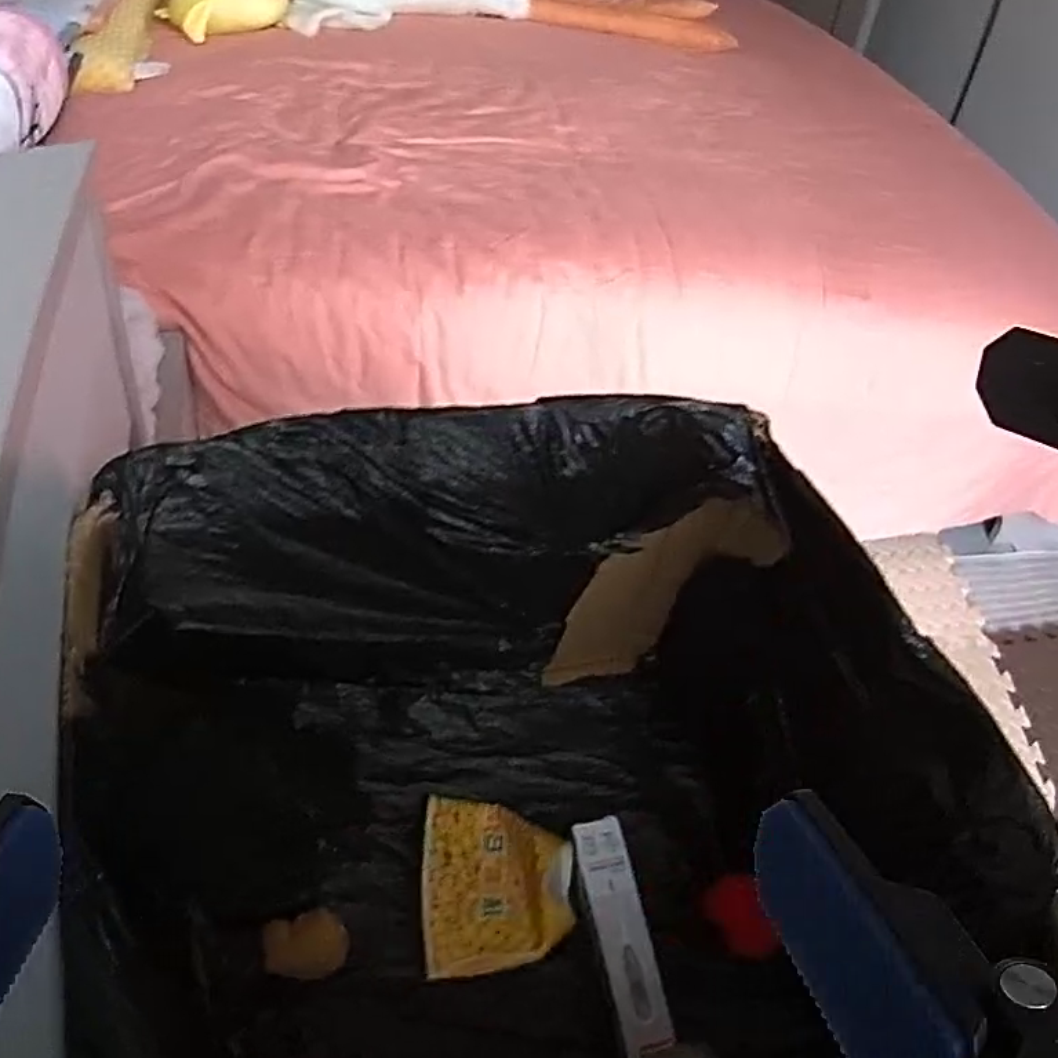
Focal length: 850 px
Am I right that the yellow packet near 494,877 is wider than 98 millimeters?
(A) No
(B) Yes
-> (A) No
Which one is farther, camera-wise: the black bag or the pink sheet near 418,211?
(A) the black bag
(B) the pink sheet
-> (B) the pink sheet
